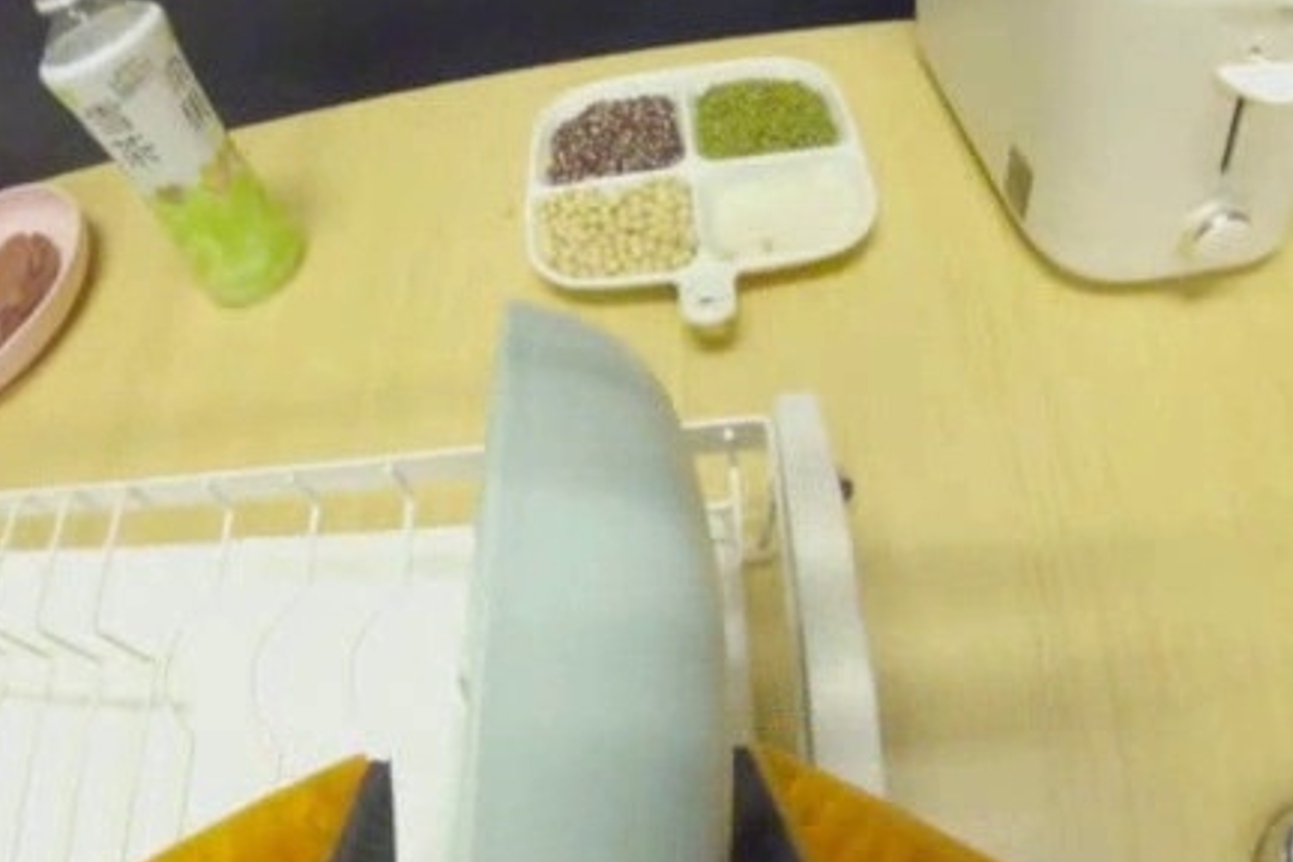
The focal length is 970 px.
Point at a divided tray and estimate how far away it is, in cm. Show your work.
Position in the image: (698, 169)
Edges: (524, 226), (869, 169)
Apparent span = sqrt((869 - 524)^2 + (226 - 169)^2) = 350 px
True span ≈ 16.6 cm
Distance from the camera = focal length * true span / apparent span = 970 * 16.6 / 350 = 46.0 cm
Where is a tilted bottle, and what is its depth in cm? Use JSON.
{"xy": [166, 130], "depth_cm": 36.7}
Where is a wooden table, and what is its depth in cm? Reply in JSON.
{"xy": [1189, 489], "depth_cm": 29.5}
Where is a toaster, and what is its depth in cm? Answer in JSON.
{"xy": [1132, 58], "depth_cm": 26.1}
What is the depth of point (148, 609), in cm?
33.6
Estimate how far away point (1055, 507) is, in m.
0.306
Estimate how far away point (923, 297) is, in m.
0.380
